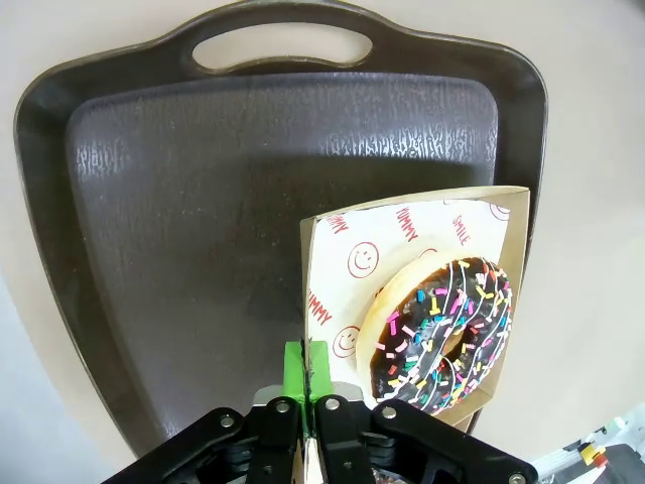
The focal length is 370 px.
distance from pixel [37, 321] to pixel [442, 64]?
(A) 0.314 m (B) 0.666 m (C) 1.412 m (D) 2.994 m
A
Pixel [256, 336] is how far from the liner at [348, 258]?
(A) 0.112 m (B) 0.190 m (C) 0.066 m
A
Compared with pixel [599, 49], is the liner at [348, 258] closer to the camera?
(A) Yes (B) No
A
